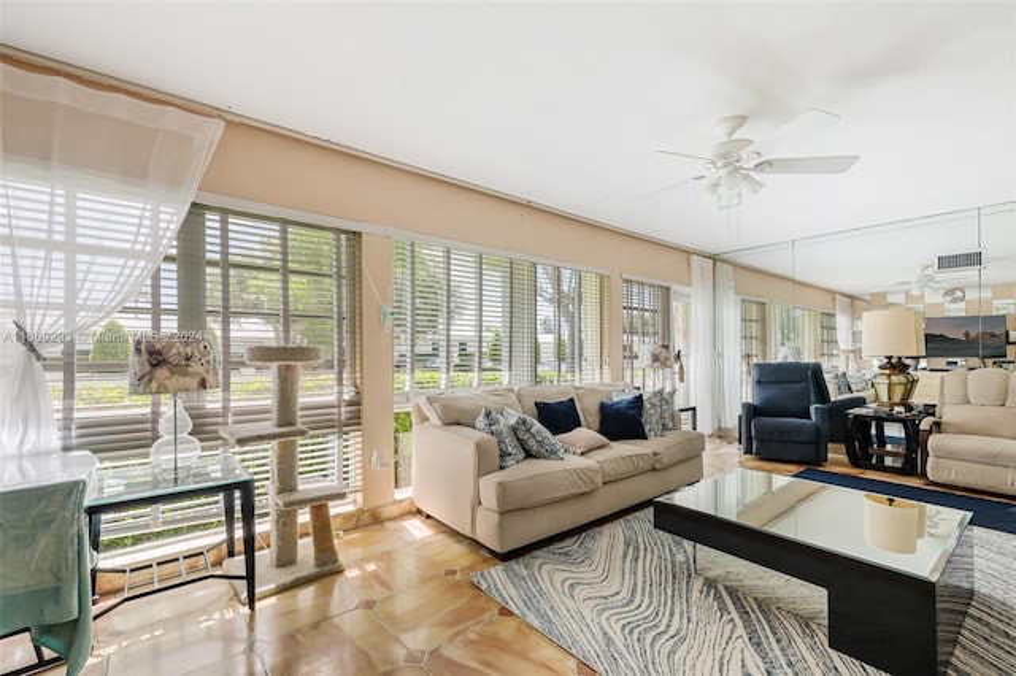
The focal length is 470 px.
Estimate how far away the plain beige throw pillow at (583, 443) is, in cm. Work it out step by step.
Endpoints: (565, 452), (606, 437)
Real size ≈ 31.4 cm
Apparent size = √((606 - 565)² + (452 - 437)²) = 44 px
Distance from the camera = focal length × real size / apparent size = 470 × 31.4 / 44 = 335.4 cm
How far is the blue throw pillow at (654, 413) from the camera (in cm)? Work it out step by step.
Endpoints: (652, 390), (652, 437)
Real size ≈ 38.9 cm
Apparent size = 437 - 390 = 47 px
Distance from the camera = focal length × real size / apparent size = 470 × 38.9 / 47 = 389.0 cm
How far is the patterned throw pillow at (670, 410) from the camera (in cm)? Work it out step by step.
Endpoints: (668, 390), (669, 430)
Real size ≈ 34.9 cm
Apparent size = √((669 - 668)² + (430 - 390)²) = 40 px
Distance from the camera = focal length × real size / apparent size = 470 × 34.9 / 40 = 410.1 cm
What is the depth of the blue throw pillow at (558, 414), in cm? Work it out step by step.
Endpoints: (536, 416), (580, 416)
Real size ≈ 34.6 cm
Apparent size = 580 - 536 = 44 px
Distance from the camera = focal length × real size / apparent size = 470 × 34.6 / 44 = 369.6 cm
